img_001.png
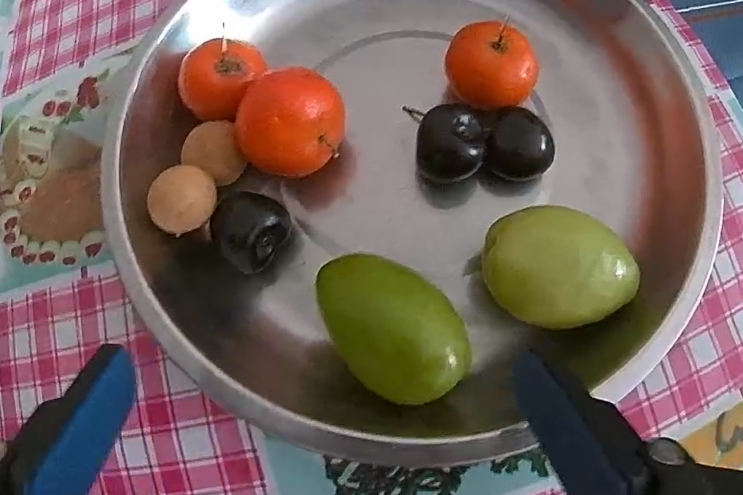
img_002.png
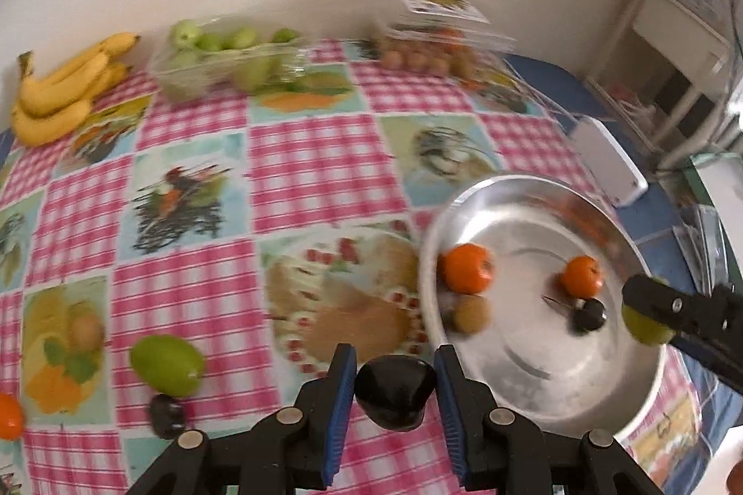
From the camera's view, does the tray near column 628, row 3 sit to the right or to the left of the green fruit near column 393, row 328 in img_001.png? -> right
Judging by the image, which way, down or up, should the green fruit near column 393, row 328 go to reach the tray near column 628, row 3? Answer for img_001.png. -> up
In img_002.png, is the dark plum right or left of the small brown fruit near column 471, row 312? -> left
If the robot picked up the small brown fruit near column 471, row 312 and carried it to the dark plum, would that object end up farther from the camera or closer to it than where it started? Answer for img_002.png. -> closer
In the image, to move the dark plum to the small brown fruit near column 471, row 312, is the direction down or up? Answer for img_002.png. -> up
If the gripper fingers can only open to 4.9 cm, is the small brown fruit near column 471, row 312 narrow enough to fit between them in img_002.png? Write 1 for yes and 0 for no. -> 1
